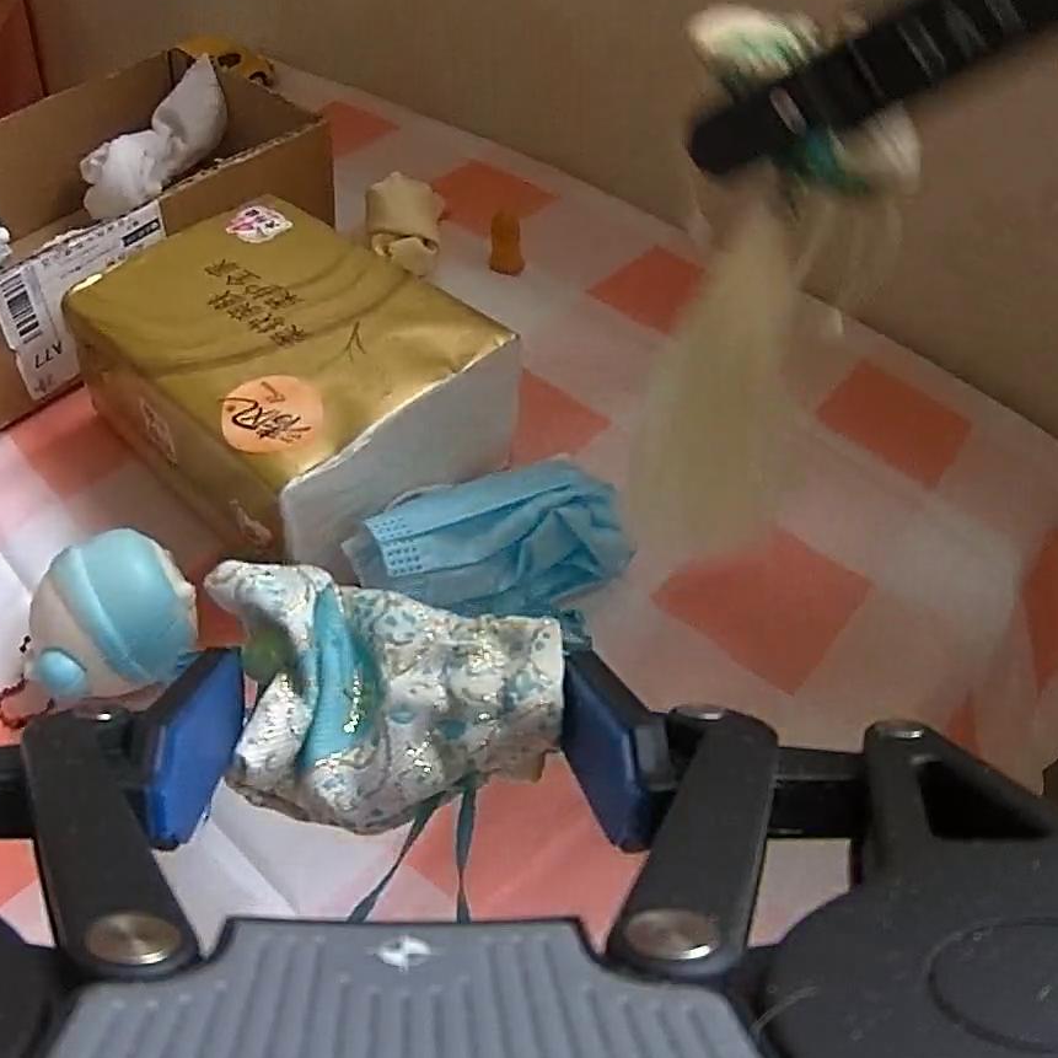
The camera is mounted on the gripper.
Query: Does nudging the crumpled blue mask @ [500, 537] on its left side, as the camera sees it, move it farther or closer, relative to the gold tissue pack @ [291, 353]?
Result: farther
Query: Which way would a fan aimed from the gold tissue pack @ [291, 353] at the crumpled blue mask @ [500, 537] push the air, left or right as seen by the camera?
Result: right
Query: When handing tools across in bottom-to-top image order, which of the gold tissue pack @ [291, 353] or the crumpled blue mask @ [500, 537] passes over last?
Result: the gold tissue pack
